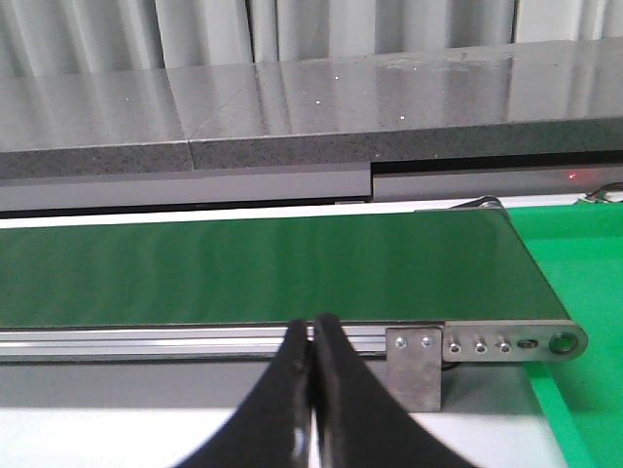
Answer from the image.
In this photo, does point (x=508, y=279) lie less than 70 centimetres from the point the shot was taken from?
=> Yes.
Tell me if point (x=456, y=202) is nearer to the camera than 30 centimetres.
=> No.
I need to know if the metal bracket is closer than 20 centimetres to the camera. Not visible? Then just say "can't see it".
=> No.
